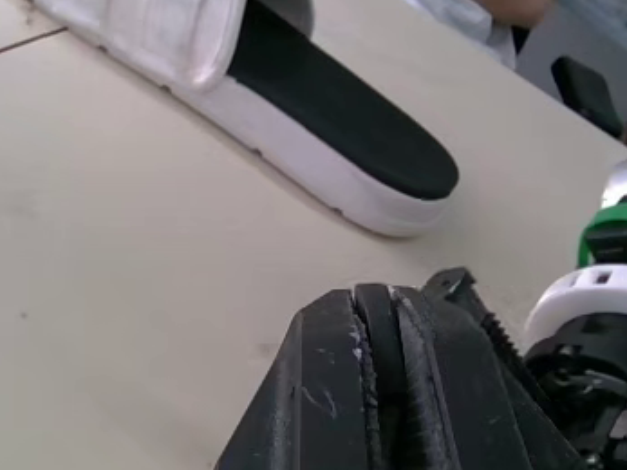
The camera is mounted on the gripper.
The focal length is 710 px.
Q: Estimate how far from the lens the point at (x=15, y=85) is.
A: 10.6 in
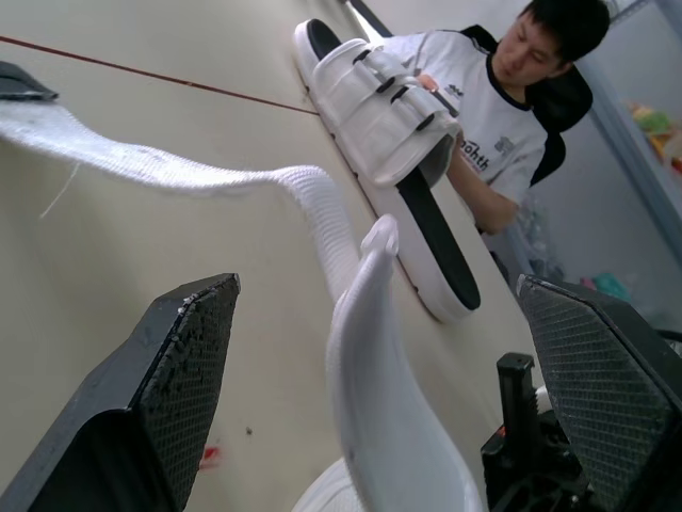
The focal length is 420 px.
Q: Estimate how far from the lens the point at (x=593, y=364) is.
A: 2.8 in
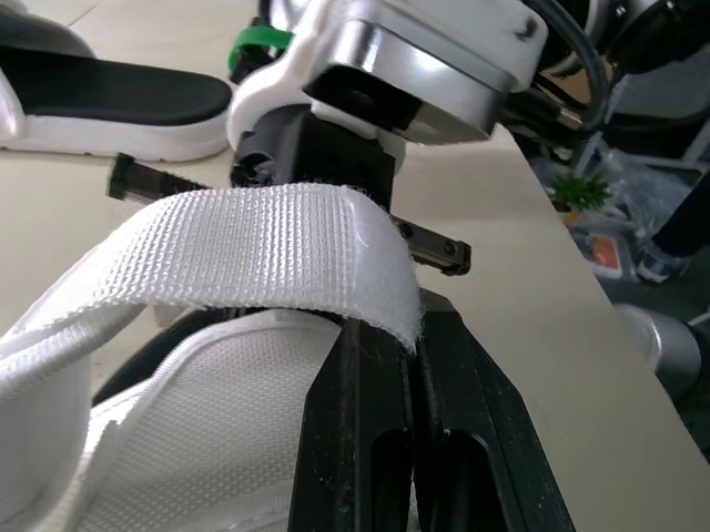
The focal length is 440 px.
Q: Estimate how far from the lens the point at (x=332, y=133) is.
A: 5.1 in
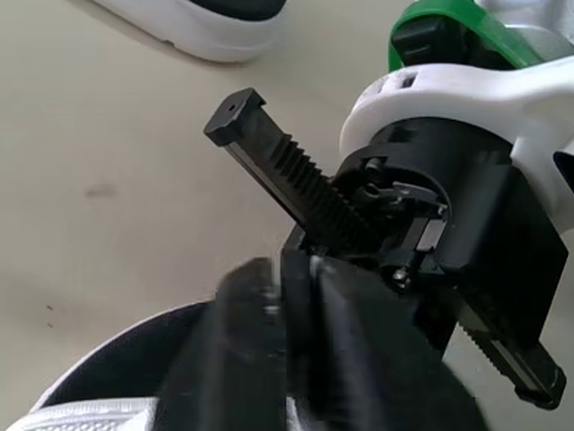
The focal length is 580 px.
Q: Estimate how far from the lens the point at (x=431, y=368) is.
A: 2.8 in
